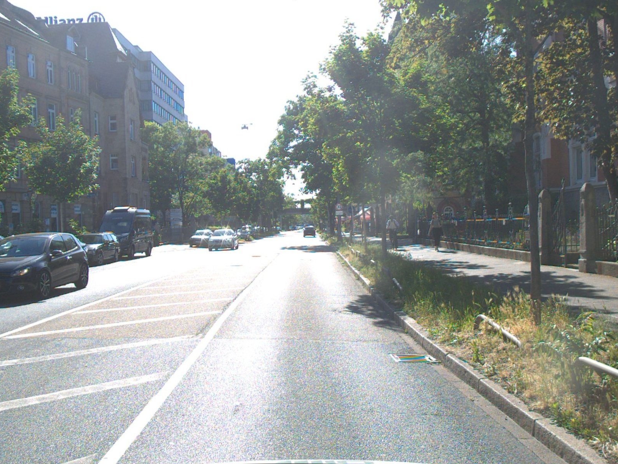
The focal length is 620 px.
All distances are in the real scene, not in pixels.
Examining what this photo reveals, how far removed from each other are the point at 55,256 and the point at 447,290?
30.4 ft

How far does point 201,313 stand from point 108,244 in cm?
1931

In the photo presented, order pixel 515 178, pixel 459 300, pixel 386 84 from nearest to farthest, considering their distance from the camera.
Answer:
pixel 459 300 < pixel 386 84 < pixel 515 178

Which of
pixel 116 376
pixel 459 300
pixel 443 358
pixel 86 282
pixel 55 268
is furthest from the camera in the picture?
pixel 86 282

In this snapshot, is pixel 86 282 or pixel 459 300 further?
pixel 86 282

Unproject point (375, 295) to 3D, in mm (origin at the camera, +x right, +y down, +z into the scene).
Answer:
(1514, 1384, 14226)

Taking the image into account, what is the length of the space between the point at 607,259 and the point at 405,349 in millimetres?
7718

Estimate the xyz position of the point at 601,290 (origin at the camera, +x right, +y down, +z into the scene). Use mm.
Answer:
(5235, 1007, 11335)

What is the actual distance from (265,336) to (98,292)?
769 centimetres

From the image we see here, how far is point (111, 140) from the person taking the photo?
5959 cm

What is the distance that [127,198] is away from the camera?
5963 cm

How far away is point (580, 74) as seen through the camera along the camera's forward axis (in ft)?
44.6

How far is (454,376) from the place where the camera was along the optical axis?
6.91 m

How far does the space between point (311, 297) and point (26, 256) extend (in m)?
6.80

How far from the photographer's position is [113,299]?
13708 mm

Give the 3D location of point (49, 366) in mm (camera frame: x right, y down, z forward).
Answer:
(-2957, 1457, 7040)

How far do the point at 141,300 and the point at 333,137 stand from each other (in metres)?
9.43

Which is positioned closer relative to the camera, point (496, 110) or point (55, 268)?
point (55, 268)

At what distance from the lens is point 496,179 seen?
3579 cm

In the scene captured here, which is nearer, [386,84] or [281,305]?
[281,305]

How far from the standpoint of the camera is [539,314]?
713cm

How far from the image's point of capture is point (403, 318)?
10.6 meters

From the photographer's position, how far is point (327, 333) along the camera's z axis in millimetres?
9468
